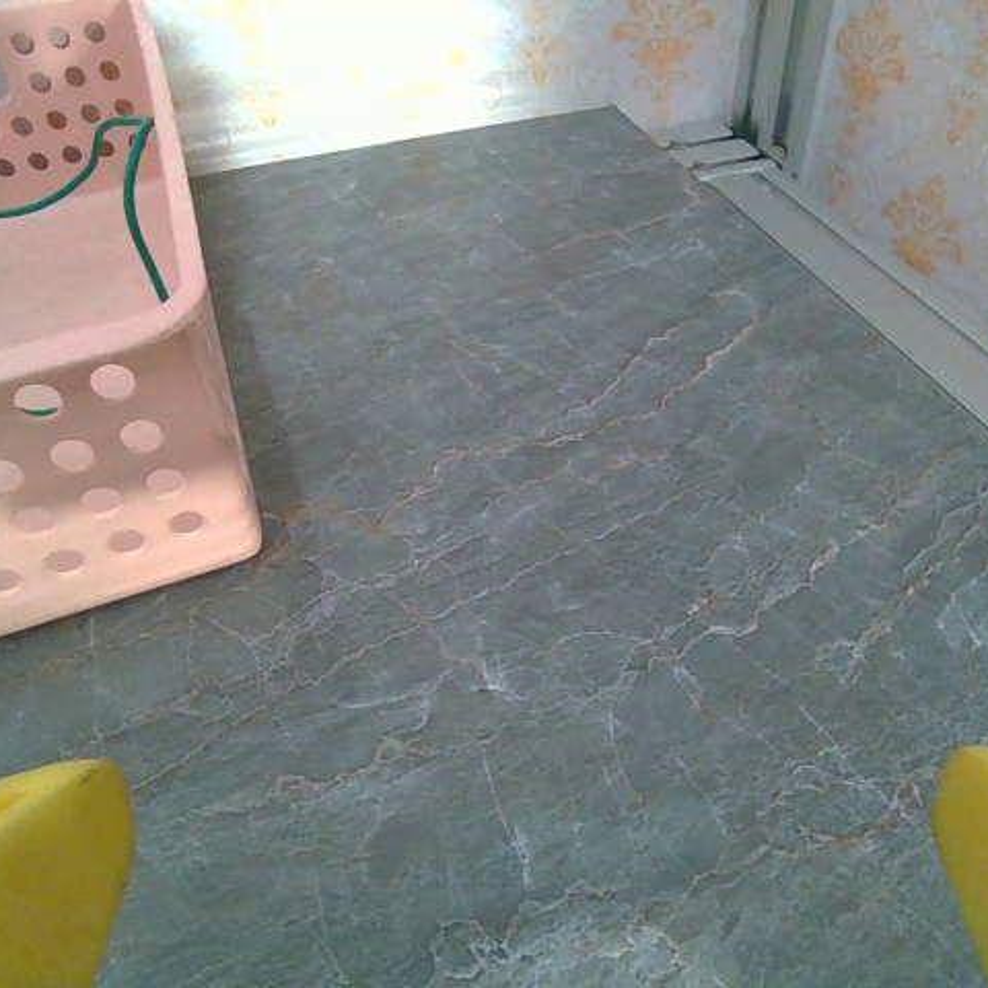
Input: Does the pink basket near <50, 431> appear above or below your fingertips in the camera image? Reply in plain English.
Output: In the camera image, the pink basket near <50, 431> is above the fingertips.
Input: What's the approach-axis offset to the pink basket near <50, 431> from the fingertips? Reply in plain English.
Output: Roughly 0.084 m.
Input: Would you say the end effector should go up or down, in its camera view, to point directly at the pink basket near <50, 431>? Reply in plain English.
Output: Go up.
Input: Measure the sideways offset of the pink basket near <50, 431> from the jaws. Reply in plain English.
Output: Close to 0.098 m to the left.
